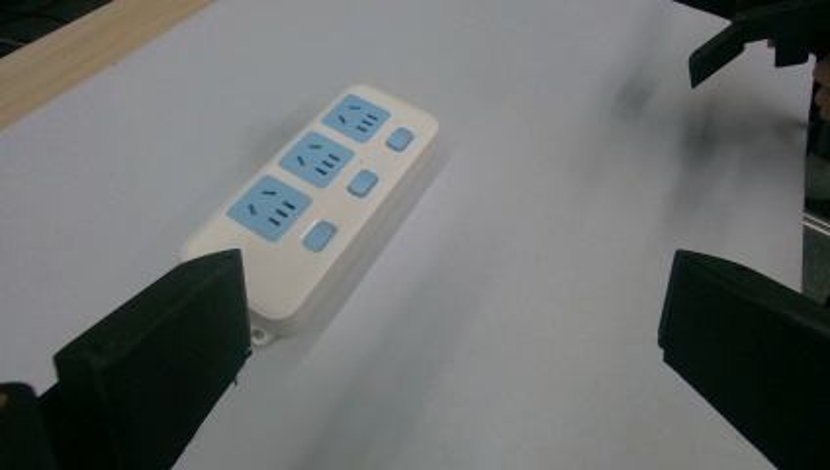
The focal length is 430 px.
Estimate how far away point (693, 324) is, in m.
0.078
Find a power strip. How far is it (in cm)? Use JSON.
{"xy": [300, 218], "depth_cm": 23.2}
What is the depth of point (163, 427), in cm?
6.2
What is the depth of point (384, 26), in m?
0.375
